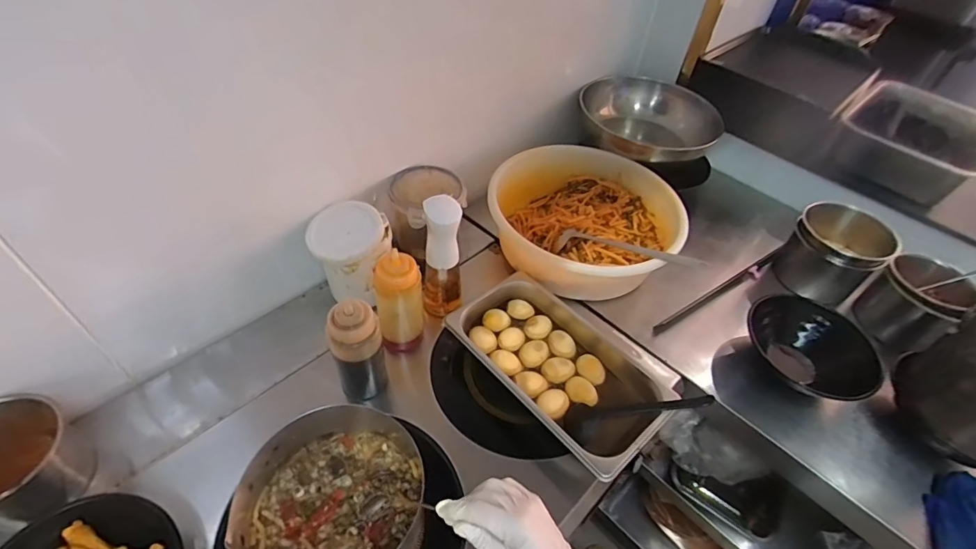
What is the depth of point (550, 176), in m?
0.84
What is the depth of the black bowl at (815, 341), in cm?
76.8
